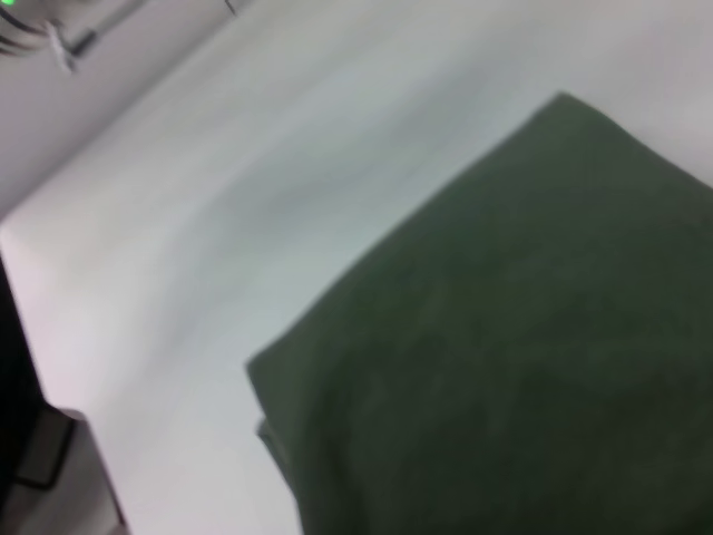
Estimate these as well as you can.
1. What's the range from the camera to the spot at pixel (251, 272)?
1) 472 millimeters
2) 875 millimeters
1
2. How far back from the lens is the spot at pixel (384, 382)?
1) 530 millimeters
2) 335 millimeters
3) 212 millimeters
2
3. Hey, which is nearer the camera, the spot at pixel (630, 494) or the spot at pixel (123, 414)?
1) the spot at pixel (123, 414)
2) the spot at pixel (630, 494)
2
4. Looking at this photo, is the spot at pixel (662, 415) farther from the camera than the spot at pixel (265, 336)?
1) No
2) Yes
1
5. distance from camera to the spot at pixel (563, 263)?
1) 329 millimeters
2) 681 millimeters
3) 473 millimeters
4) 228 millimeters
1
